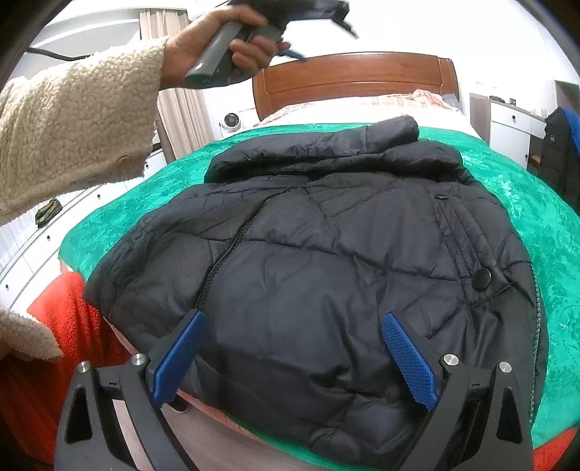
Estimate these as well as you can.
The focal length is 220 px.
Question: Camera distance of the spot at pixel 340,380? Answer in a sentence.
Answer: From the viewpoint of this photo, the spot at pixel 340,380 is 106 millimetres away.

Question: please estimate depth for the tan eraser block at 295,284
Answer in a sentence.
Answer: I don't see any tan eraser block in this image.

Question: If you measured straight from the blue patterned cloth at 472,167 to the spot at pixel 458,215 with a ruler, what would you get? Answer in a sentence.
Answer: This image doesn't seem to have a blue patterned cloth in it.

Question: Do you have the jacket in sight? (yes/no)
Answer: yes

